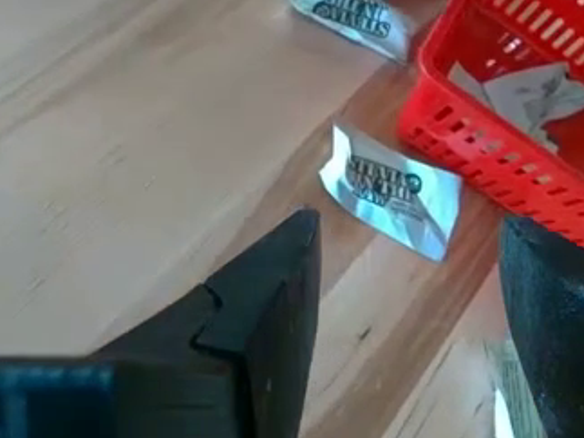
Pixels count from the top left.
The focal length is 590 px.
Longest side of the packet @ (393, 190) — how long (m)?
0.056
